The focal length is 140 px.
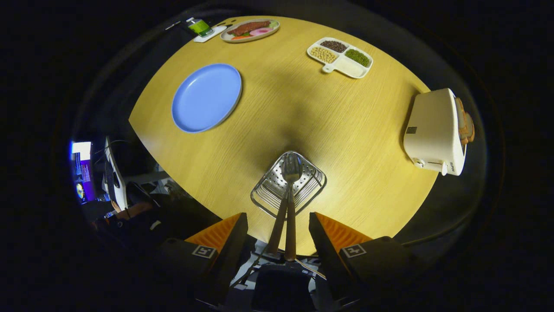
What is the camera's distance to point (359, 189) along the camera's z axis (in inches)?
10.74

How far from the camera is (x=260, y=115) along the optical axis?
284 mm

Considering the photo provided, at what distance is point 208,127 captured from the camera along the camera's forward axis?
0.290 m

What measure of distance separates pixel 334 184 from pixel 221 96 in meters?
0.342

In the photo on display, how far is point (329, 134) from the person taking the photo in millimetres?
272

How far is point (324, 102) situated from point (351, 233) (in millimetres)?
276

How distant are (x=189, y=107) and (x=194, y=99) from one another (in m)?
0.029

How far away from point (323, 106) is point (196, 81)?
335 millimetres

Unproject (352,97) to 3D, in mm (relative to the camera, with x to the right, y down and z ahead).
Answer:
(160, -165, 256)

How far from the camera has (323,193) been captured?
0.929ft

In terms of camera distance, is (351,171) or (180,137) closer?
(351,171)

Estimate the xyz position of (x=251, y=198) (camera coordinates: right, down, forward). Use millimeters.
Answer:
(-64, 93, 302)

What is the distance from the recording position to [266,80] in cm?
27.5

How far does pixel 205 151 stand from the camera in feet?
1.013

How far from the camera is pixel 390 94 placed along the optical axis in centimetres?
23.8

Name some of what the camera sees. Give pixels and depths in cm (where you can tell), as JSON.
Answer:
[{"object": "spoon", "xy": [291, 203]}, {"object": "blue plate", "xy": [207, 97], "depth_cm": 28.5}, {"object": "round wooden table", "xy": [346, 130], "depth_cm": 26.6}, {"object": "white toaster", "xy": [437, 130]}, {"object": "wire cutlery holder", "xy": [304, 188]}, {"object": "person", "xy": [131, 211]}]

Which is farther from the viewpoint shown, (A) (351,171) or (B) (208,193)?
(B) (208,193)
